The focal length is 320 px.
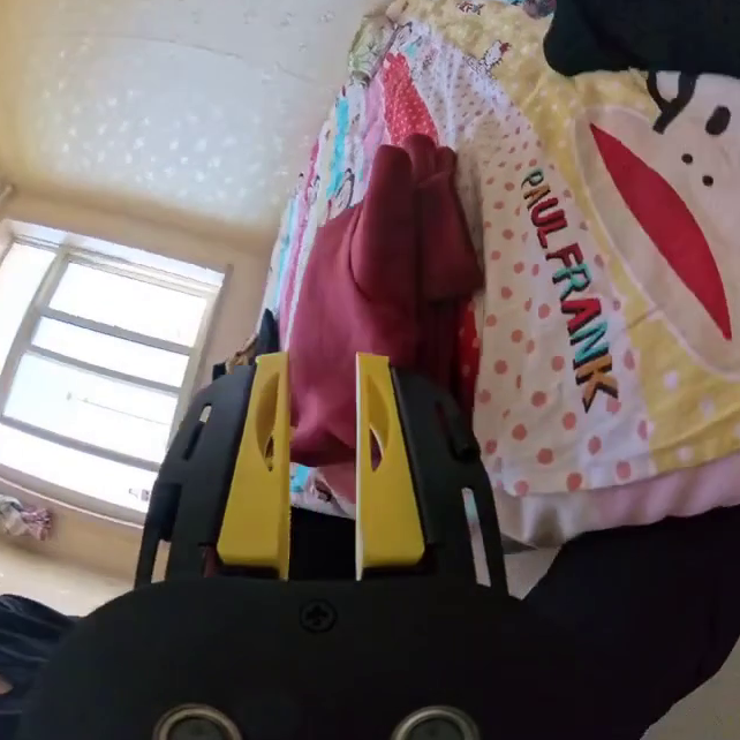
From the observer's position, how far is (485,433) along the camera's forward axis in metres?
0.221

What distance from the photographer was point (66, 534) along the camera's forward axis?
127.0 centimetres

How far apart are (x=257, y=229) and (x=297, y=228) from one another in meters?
1.135

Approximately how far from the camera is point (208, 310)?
7.500 feet

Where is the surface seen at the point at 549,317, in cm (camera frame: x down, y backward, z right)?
(-3.2, -18.9, 11.5)

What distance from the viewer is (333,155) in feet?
3.499

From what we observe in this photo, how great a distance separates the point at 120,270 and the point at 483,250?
2908 mm

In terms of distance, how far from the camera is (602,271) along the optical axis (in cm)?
16.1

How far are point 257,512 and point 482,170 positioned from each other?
0.348 meters

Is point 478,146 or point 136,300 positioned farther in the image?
point 136,300

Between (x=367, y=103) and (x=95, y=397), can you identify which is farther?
(x=95, y=397)

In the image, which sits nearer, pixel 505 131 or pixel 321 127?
pixel 505 131

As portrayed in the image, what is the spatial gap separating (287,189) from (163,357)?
1546 mm

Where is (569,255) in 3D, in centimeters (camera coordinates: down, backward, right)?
(-7.2, -18.3, 13.2)

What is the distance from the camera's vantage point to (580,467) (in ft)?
0.515

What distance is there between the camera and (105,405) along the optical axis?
1.803 m

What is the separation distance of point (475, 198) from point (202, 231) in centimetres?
264.8

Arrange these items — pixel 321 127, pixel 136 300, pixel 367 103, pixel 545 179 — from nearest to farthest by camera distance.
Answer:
1. pixel 545 179
2. pixel 367 103
3. pixel 321 127
4. pixel 136 300

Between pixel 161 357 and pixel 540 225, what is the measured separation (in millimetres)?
2543

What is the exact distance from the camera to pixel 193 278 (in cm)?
232.6

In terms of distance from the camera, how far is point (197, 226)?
2.225m

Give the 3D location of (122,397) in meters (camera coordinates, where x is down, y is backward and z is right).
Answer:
(0.206, -1.883, -1.776)

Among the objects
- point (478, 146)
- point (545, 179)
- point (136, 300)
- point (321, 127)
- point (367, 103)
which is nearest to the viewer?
point (545, 179)
